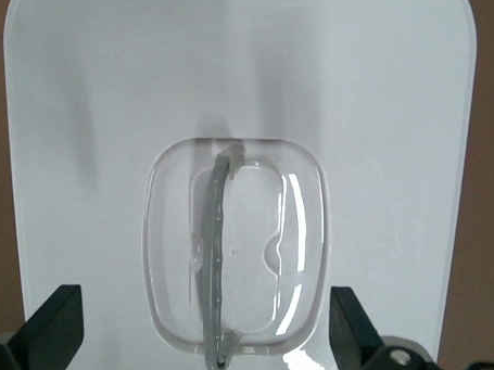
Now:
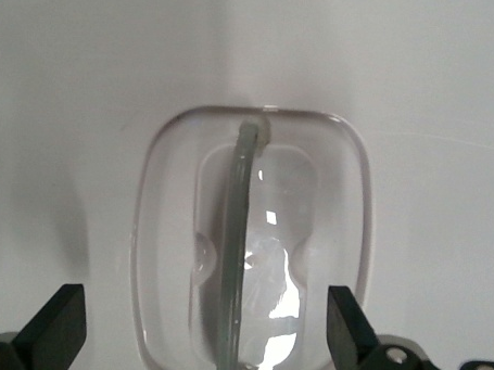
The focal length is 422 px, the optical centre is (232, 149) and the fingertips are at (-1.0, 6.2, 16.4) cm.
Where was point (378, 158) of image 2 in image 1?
[333, 174]
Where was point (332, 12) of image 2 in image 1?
[288, 62]
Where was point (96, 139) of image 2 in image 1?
[111, 166]
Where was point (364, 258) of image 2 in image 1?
[324, 250]
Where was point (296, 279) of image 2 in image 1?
[271, 266]
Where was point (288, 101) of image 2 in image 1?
[259, 132]
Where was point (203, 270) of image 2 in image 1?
[198, 261]
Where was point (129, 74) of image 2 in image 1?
[134, 116]
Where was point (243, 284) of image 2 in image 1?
[223, 273]
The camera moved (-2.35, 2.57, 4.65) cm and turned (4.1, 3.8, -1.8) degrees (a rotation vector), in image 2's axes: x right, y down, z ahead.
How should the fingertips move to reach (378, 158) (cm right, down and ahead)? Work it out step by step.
Match in image 1: (333, 174)
Lens distortion: small
Corrected for the turn = (333, 174) rotated by (-4.1, -3.8, 1.8) degrees = (303, 207)
Parallax in x = 303 - 378 = -75 px
Pixels from centre = 303 - 232 = 71 px
Depth = (focal length * move right - pixels from centre * move ahead) / parallax = (422 * (-2.35) - 71 * 4.65) / (-75) = (-991.7 - 330.15) / (-75) = -1321.85 / (-75) = 17.6 cm
Right of the camera = (x - centre x) * depth / focal length = (378 - 232) * 17.6 / 422 = 6.1 cm
Down from the camera = (y - centre y) * depth / focal length = (158 - 149) * 17.6 / 422 = 0.4 cm
Offset = (right, down, depth) - fingertips = (6.1, 0.4, 17.6) - (-1.0, 6.2, 16.4) = (7.1, -5.8, 1.2) cm
Is that point where the fingertips would close? no
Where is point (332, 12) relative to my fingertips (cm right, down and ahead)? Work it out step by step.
Match in image 1: (288, 62)
Lens distortion: small
Corrected for the turn = (288, 62) rotated by (-4.1, -3.8, 1.8) degrees = (261, 95)
Parallax in y = 95 - 12 = 83 px
Pixels from centre = 95 - 149 = -54 px
Depth = (focal length * move down - pixels from centre * move ahead) / parallax = (422 * 2.57 - (-54) * 4.65) / 83 = (1084.54 - (-251.1)) / 83 = 1335.64 / 83 = 16.1 cm
Right of the camera = (x - centre x) * depth / focal length = (332 - 232) * 16.1 / 422 = 3.8 cm
Down from the camera = (y - centre y) * depth / focal length = (12 - 149) * 16.1 / 422 = -5.2 cm
Offset = (right, down, depth) - fingertips = (3.8, -5.2, 16.1) - (-1.0, 6.2, 16.4) = (4.8, -11.4, -0.3) cm
Is that point where the fingertips would close? no
